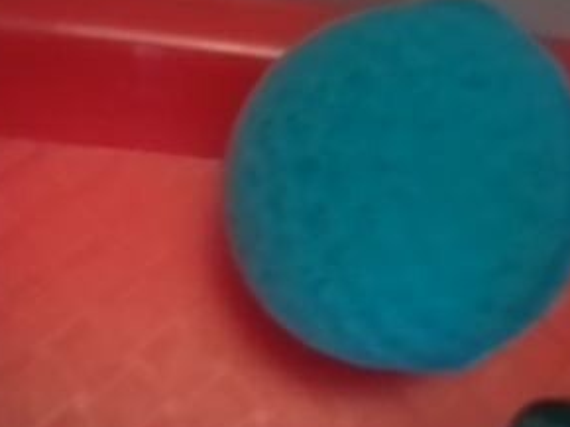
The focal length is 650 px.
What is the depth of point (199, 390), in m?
0.084
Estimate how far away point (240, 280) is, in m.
0.089
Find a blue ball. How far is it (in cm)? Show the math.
Position in the image: (413, 183)
Opposite edges: (306, 42), (518, 333)
Size in pixels = sqrt((518 - 306)**2 + (333 - 42)**2) = 360 px
Physical size ~ 3.5 cm
Distance = focal length * physical size / size in pixels = 650 * 3.5 / 360 = 6.3 cm
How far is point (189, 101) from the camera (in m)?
0.086
